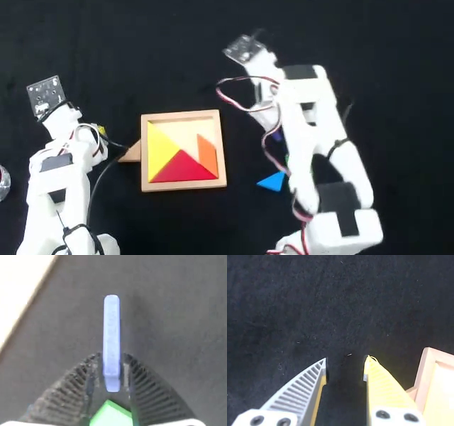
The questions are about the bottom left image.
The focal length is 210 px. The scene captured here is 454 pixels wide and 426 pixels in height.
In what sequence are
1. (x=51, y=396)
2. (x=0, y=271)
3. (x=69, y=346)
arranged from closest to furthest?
(x=51, y=396) → (x=0, y=271) → (x=69, y=346)

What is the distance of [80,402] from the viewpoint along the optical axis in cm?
9.1

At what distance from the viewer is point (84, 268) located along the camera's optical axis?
14.5cm

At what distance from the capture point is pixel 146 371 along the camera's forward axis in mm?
110

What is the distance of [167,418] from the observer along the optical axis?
0.273 feet

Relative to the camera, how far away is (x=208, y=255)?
0.145m

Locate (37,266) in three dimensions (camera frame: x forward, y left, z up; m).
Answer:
(0.138, 0.048, 0.047)

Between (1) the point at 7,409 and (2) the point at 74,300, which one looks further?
(1) the point at 7,409

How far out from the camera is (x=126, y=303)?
15.5 centimetres

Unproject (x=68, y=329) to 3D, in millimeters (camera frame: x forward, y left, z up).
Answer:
(160, 33, 8)

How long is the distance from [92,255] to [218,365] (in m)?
0.131

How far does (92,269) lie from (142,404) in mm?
97

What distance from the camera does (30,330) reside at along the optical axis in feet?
0.521

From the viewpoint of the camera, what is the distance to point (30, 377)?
172mm

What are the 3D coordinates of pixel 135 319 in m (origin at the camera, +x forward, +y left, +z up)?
(0.159, -0.017, 0.016)

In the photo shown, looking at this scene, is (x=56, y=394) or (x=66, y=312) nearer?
(x=56, y=394)

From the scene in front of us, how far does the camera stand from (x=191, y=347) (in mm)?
169

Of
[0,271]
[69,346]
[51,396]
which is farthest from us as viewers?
[69,346]

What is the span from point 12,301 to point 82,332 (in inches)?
1.99

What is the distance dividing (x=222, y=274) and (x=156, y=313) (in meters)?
0.054

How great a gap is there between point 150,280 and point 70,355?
8.1cm

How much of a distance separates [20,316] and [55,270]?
0.131 ft
